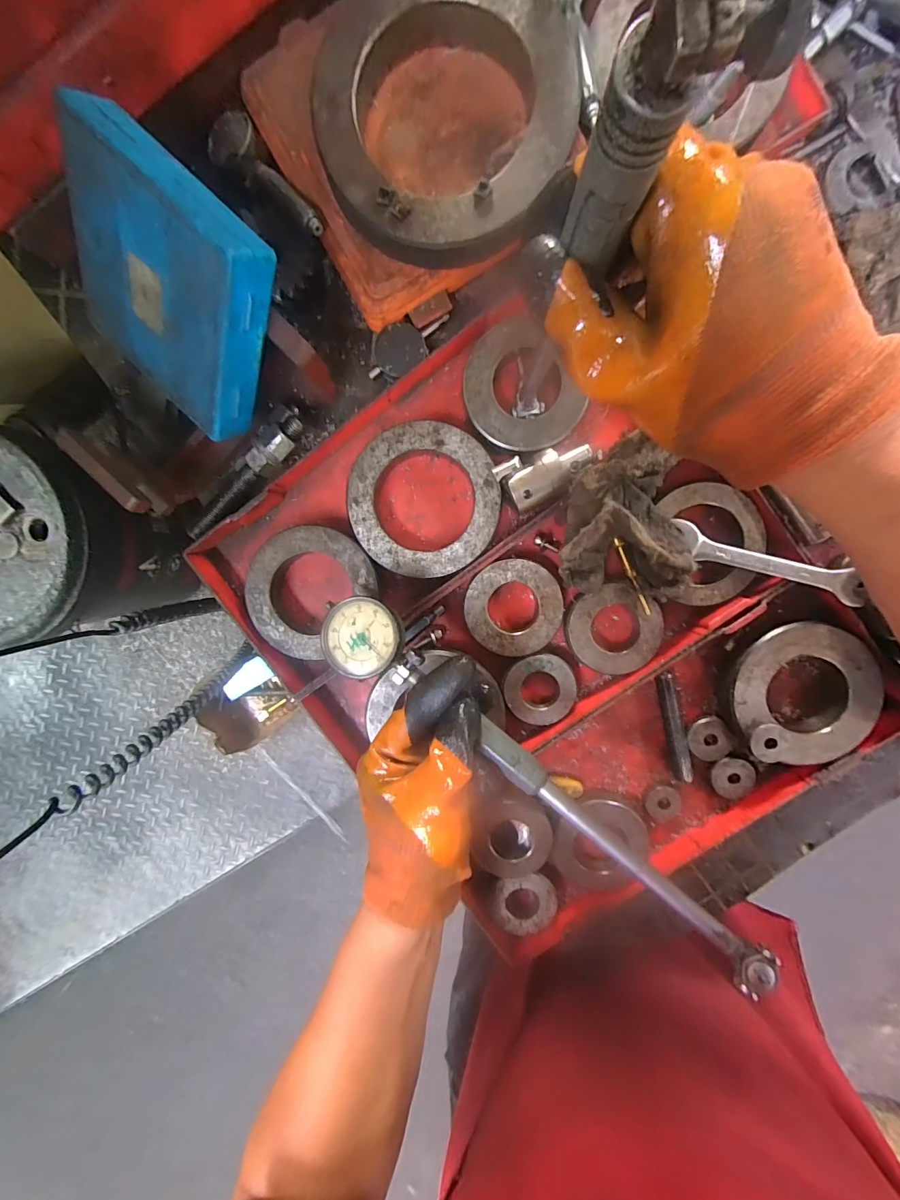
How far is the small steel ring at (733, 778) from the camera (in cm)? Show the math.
Edge pixels: (710, 778), (757, 778)
Real size: about 4.0 cm
Apparent size = 757 - 710 = 47 px
Focal length: about 440 px
Distance = focal length * real size / apparent size = 440 * 4.0 / 47 = 37.4 cm
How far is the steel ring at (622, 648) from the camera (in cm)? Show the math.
Edge pixels: (564, 630), (664, 630)
Real size: about 8.1 cm
Apparent size = 664 - 564 = 100 px
Distance = focal length * real size / apparent size = 440 * 8.1 / 100 = 35.6 cm
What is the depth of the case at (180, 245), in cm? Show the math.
Edge pixels: (58, 90), (244, 433)
Real size: about 24.9 cm
Apparent size = sqrt((244 - 58)^2 + (433 - 90)^2) = 390 px
Distance = focal length * real size / apparent size = 440 * 24.9 / 390 = 28.1 cm
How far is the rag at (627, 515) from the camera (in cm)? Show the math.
Edge pixels: (640, 432), (640, 590)
Real size: about 11.7 cm
Apparent size = 590 - 432 = 158 px
Distance = focal length * real size / apparent size = 440 * 11.7 / 158 = 32.6 cm
